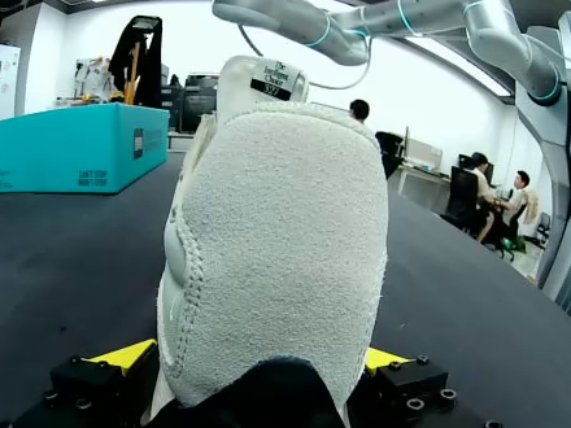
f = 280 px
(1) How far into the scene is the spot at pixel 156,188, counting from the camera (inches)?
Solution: Roughly 16.3 in.
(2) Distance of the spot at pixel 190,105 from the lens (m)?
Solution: Roughly 2.463 m.
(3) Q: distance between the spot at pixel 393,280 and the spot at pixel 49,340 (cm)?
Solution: Roughly 28.2 cm.
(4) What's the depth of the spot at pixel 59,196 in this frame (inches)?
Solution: Roughly 12.6 in.
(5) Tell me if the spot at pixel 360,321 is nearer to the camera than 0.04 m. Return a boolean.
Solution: False
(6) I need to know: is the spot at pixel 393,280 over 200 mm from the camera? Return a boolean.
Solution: True
